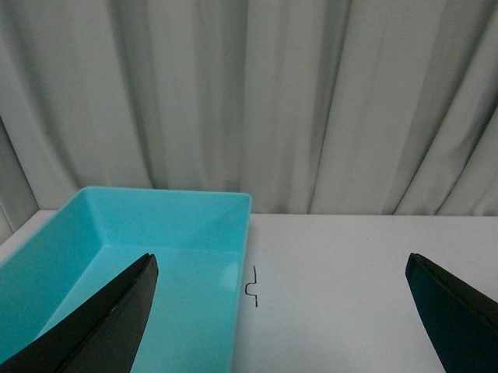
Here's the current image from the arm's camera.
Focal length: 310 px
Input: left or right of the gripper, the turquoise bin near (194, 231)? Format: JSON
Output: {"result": "left"}
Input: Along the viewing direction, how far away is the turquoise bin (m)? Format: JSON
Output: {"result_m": 0.464}
